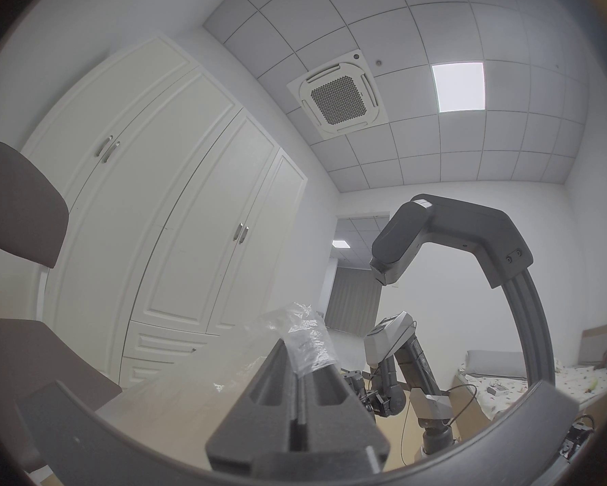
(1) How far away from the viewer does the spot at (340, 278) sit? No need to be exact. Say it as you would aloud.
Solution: Six hundred eighty-five centimetres.
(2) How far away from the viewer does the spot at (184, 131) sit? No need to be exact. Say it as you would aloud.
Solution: Sixty-eight centimetres.
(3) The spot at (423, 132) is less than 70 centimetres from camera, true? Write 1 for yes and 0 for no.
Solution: 0
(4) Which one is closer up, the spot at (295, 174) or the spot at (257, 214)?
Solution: The spot at (257, 214).
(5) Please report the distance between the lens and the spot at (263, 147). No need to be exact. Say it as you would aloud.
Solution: One hundred eleven centimetres.
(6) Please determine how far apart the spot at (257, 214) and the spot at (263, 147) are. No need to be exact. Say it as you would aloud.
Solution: Forty-eight centimetres.
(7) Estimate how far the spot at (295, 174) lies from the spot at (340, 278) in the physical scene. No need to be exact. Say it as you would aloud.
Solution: Six hundred centimetres.
